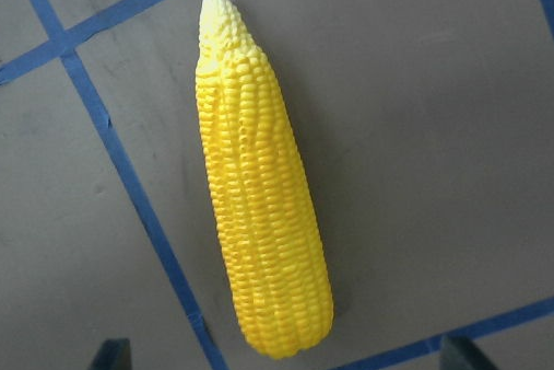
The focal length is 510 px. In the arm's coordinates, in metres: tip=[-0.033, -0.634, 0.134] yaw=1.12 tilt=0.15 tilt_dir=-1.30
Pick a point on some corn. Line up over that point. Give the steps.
Corn: at (259, 193)
Going straight down, the gripper lands at: (288, 251)
Error right in the picture ≈ -0.014 m
Error up in the picture ≈ 0.029 m
Picture right, in the arm's axes = (cos(yaw), sin(yaw)) = (cos(1.12), sin(1.12)) = (0.436, 0.900)
Picture up, in the arm's axes = (-sin(yaw), cos(yaw)) = (-0.900, 0.436)
Move = error right × picture right + error up × picture up = -0.014 × (0.436, 0.900) + 0.029 × (-0.900, 0.436) = (-0.032, 0.000) m
New position = tip + move = (-0.033, -0.634) + (-0.032, 0.000) = (-0.065, -0.634) m
Distance to move = √((-0.032)² + 0.000²) = 0.032 m
Lined up before moving (within 0.02 m)? 0.032 ≥ 0.02, so no
